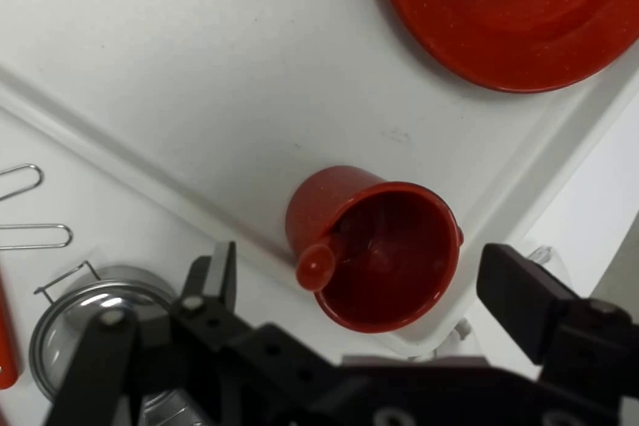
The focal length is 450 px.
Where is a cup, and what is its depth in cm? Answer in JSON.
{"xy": [375, 235], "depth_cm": 32.1}
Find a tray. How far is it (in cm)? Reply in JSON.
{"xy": [212, 91], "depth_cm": 28.0}
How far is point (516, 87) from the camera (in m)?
0.303
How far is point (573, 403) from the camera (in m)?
0.076
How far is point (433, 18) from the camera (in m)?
0.280
